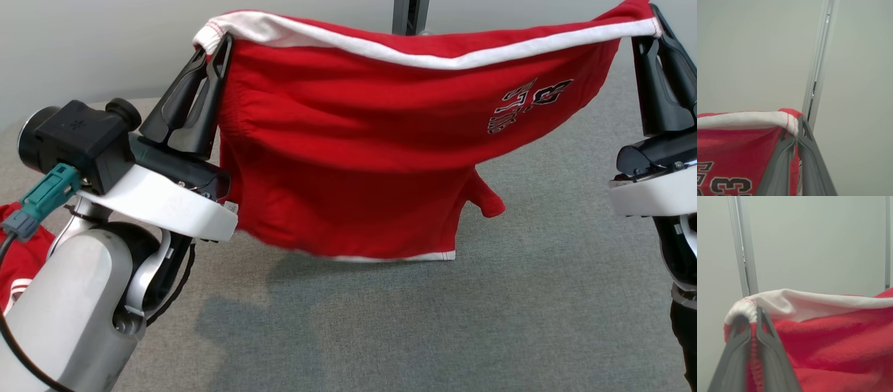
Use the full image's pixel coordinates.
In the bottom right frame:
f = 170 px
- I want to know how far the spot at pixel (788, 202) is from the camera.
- Approx. 75.4cm.
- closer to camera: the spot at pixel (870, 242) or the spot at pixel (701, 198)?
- The spot at pixel (701, 198).
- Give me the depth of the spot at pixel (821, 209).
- Approx. 87.8cm.
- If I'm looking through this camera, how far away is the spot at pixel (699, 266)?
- Approx. 55.0cm.
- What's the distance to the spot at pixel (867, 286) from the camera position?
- Approx. 120.2cm.
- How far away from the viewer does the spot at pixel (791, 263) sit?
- Approx. 80.9cm.
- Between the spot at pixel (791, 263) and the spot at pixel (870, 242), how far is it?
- Approx. 61.6cm.
